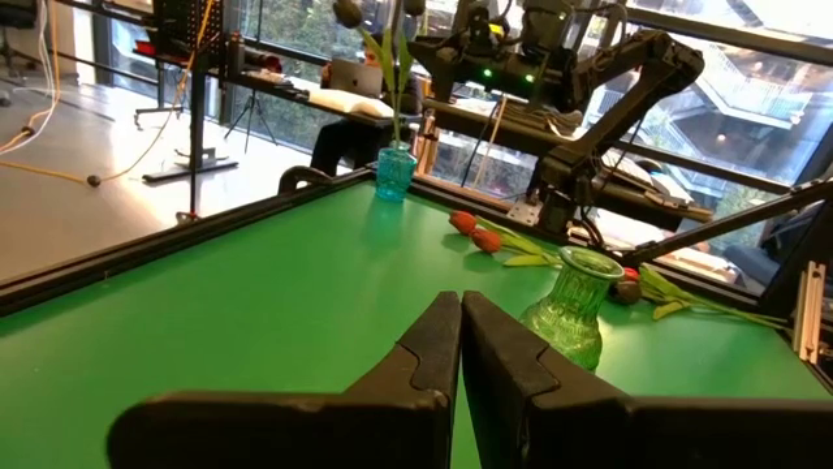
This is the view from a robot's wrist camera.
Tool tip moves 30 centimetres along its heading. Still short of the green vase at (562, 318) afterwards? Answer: No.
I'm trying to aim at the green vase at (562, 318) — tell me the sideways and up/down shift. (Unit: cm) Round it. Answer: Right 10 centimetres, then down 12 centimetres.
